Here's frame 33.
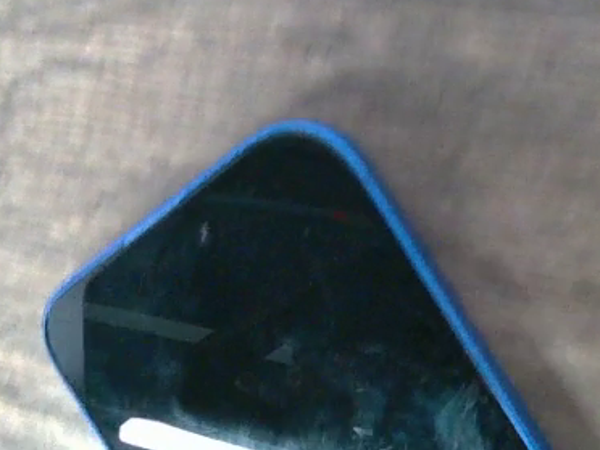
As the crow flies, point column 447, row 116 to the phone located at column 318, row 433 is 5.5cm.
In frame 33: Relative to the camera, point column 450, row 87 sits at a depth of 9.6cm.
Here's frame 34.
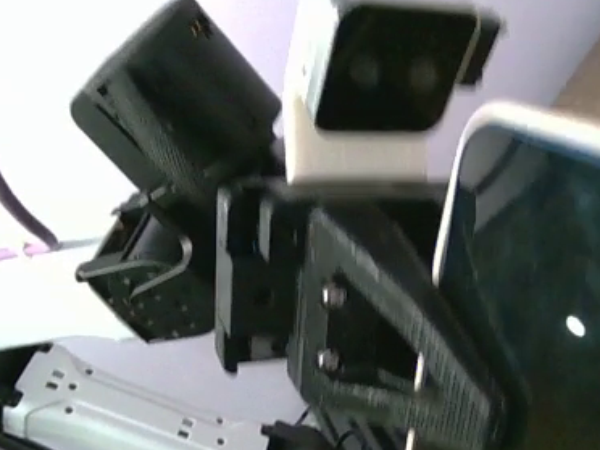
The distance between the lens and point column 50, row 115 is 71.3cm.
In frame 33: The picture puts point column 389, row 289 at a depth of 9.7cm.
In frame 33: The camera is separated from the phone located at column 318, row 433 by 10.3cm.
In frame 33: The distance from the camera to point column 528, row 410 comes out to 9.7cm.
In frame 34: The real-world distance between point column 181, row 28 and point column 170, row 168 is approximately 5.3cm.
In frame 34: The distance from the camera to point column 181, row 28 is 24.1cm.
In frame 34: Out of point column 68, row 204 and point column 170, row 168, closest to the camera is point column 170, row 168.
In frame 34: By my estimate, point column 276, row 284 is 19.8cm from the camera.
